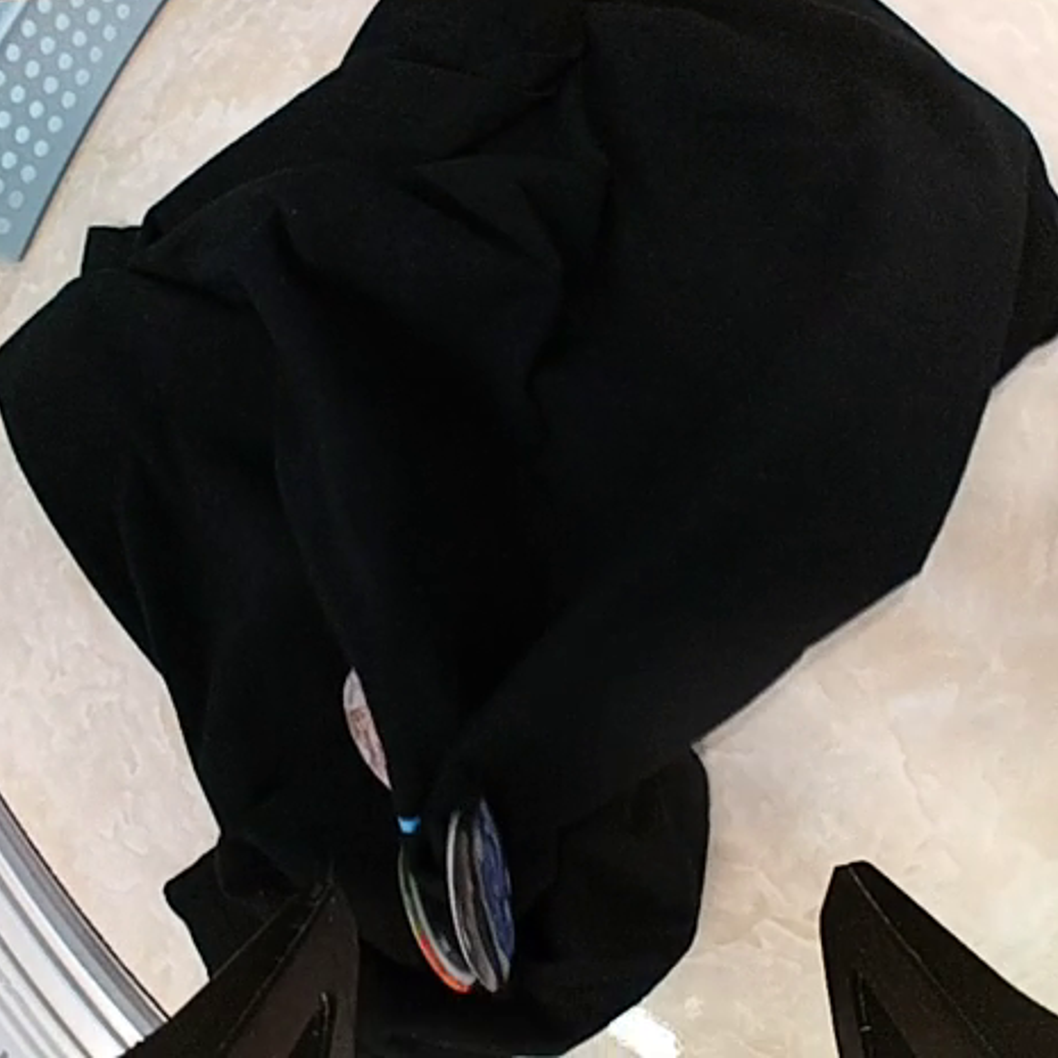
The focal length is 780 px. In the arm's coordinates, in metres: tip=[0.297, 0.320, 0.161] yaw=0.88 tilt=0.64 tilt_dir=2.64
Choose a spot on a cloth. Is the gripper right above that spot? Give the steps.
Cloth: pixel (549, 376)
Where the gripper would land: (636, 787)
Gap right in the picture ~ -0.021 m
Gap up in the picture ~ 0.119 m
Picture right, in the arm's axes = (cos(yaw), sin(yaw)) = (cos(0.88), sin(0.88)) = (0.637, 0.771)
Picture up, in the arm's axes = (-sin(yaw), cos(yaw)) = (-0.771, 0.637)
Move = gap right * picture right + gap up * picture up = -0.021 * (0.637, 0.771) + 0.119 * (-0.771, 0.637) = (-0.105, 0.060) m
Goal = tip + move = (0.297, 0.320) + (-0.105, 0.060) = (0.192, 0.380) m
Distance to move = sqrt((-0.105)**2 + 0.060**2) = 0.121 m
Lined up (within 0.02 m)? 0.121 >= 0.02, so no
